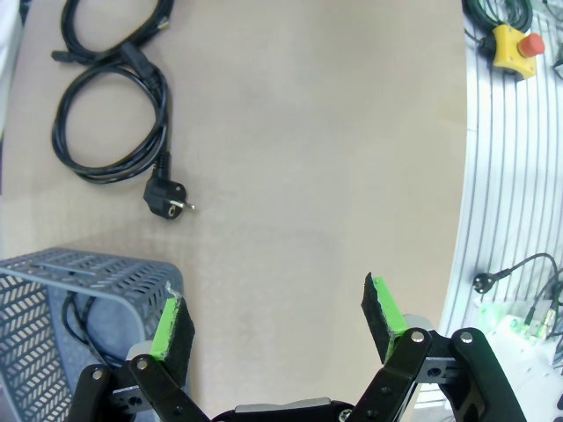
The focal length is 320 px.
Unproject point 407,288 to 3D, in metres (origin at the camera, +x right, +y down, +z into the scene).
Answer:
(0.139, 0.081, 0.330)

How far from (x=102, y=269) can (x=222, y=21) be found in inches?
11.15

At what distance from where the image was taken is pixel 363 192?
31.8cm

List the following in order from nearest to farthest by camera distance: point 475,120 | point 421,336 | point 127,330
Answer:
point 421,336
point 127,330
point 475,120

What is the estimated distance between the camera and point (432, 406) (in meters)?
0.51

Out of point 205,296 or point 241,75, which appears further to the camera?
point 205,296

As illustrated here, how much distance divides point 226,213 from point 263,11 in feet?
0.72

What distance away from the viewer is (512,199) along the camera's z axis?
0.46 m

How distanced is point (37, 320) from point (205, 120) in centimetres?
33.4

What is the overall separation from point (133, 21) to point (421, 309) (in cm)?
47.5

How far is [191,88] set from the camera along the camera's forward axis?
0.31m

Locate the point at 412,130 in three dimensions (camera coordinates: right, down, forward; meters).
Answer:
(0.136, -0.089, 0.308)

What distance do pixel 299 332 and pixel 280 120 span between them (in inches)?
8.97

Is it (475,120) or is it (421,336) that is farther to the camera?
(475,120)

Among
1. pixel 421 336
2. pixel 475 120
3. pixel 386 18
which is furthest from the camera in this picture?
pixel 475 120

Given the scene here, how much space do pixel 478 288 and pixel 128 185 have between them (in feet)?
1.74

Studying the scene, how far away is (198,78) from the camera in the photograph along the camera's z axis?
0.999 ft

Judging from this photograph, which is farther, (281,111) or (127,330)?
(127,330)

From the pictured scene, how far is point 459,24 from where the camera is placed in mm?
289

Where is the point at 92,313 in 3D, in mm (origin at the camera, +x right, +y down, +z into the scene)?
(-236, 121, 336)

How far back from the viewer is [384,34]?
29.5cm

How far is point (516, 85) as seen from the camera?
0.43 m

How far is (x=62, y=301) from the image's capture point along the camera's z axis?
33.8 centimetres
